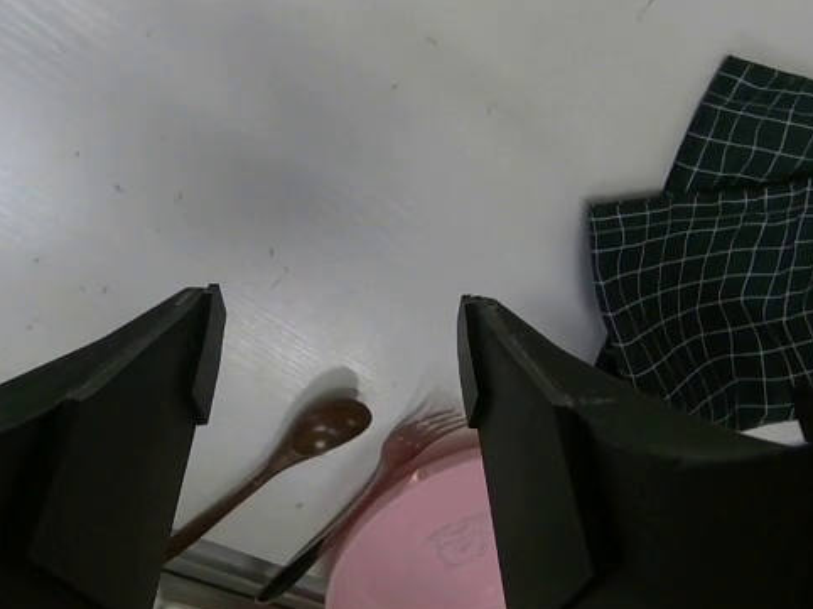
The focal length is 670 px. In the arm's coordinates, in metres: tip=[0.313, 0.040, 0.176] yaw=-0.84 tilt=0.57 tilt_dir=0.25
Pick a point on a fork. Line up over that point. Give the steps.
Fork: at (424, 427)
Going straight down, the gripper lands at: (247, 136)
Gap right in the image: about 0.093 m
Gap up in the image: about -0.183 m
Image right, in the arm's axes = (cos(yaw), sin(yaw)) = (cos(-0.84), sin(-0.84)) = (0.667, -0.745)
Image up, in the arm's axes = (-sin(yaw), cos(yaw)) = (0.745, 0.667)
Move = gap right * image right + gap up * image up = 0.093 * (0.667, -0.745) + (-0.183) * (0.745, 0.667) = (-0.074, -0.191) m
Target = tip + move = (0.313, 0.040) + (-0.074, -0.191) = (0.239, -0.151) m
Distance to move = sqrt((-0.074)^2 + (-0.191)^2) = 0.205 m
Already lined up (within 0.02 m)? 0.205 >= 0.02, so no
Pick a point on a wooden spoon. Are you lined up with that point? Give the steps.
Wooden spoon: at (331, 424)
Going straight down, the gripper lands at: (247, 136)
Gap right in the image: about 0.034 m
Gap up in the image: about -0.157 m
Image right, in the arm's axes = (cos(yaw), sin(yaw)) = (cos(-0.84), sin(-0.84)) = (0.667, -0.745)
Image up, in the arm's axes = (-sin(yaw), cos(yaw)) = (0.745, 0.667)
Move = gap right * image right + gap up * image up = 0.034 * (0.667, -0.745) + (-0.157) * (0.745, 0.667) = (-0.094, -0.130) m
Target = tip + move = (0.313, 0.040) + (-0.094, -0.130) = (0.219, -0.090) m
Distance to move = sqrt((-0.094)^2 + (-0.130)^2) = 0.160 m
Lined up (within 0.02 m)? 0.160 >= 0.02, so no
